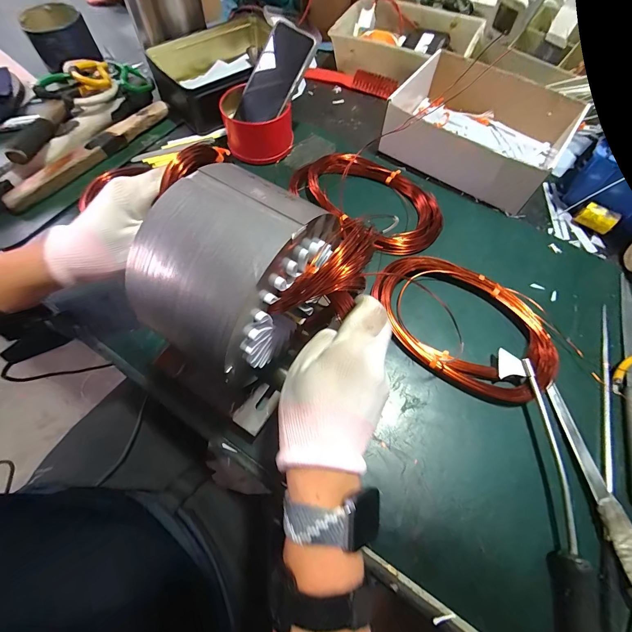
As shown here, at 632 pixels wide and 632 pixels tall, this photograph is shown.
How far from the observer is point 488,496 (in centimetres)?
31.2

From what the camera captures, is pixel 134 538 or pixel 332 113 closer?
pixel 134 538

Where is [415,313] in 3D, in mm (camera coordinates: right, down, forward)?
(125, -3, 396)

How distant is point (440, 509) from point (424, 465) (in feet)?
0.129

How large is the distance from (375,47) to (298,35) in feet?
0.712

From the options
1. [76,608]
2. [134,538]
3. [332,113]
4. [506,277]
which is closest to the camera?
[76,608]

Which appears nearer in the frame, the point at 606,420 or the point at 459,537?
the point at 459,537

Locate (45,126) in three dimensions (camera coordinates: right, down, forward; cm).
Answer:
(-39.7, -27.7, 46.5)

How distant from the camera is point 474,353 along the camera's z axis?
1.241ft

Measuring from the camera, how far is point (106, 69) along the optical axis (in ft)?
1.750

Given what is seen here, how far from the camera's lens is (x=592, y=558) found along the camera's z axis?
11.24 inches

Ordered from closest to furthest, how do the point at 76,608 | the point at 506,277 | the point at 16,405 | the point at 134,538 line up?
1. the point at 76,608
2. the point at 134,538
3. the point at 506,277
4. the point at 16,405

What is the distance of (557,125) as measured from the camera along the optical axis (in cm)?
50.3

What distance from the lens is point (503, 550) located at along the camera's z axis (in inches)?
11.40

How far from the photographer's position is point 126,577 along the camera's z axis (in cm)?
24.6

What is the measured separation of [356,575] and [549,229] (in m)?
0.502

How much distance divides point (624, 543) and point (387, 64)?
0.763 meters

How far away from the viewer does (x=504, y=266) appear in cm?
43.2

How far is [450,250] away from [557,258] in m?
0.147

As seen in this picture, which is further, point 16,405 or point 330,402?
point 16,405

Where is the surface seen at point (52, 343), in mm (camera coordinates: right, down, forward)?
(-270, 28, 325)

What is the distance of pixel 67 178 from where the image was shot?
46.3 centimetres

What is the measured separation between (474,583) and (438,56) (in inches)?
27.85
